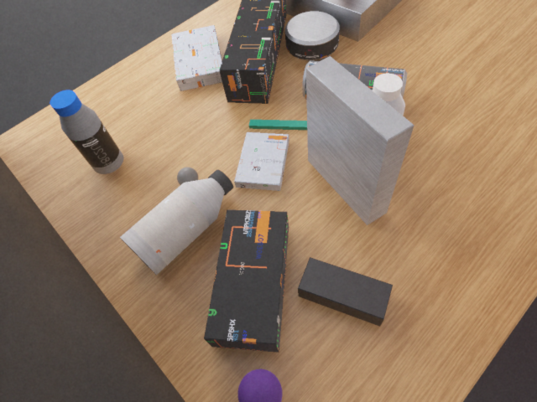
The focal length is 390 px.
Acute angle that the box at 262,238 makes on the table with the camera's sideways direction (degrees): 84 degrees
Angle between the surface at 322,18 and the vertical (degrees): 90 degrees
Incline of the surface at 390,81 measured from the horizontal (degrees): 0 degrees
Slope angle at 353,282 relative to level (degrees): 0 degrees
